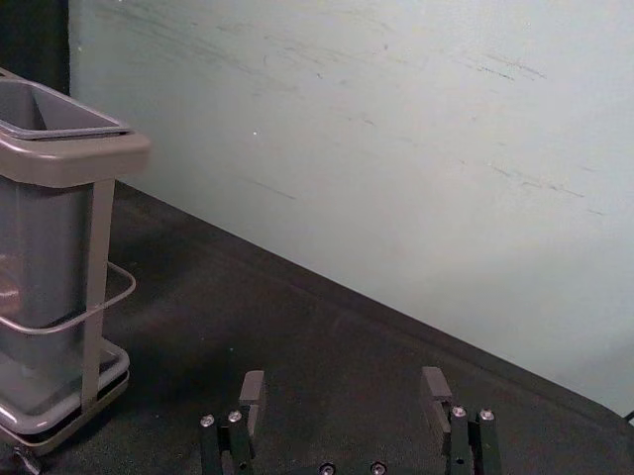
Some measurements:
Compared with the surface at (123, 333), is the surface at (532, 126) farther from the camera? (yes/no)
Yes
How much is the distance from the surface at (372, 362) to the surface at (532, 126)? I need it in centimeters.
46.6 cm
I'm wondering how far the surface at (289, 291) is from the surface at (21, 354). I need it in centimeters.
23.7 cm
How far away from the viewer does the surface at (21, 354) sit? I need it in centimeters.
18.7 cm
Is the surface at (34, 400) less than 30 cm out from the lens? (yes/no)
Yes
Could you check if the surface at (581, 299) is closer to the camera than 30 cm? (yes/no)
No
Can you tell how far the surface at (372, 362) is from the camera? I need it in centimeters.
33.8 cm
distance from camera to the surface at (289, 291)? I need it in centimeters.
39.3 cm
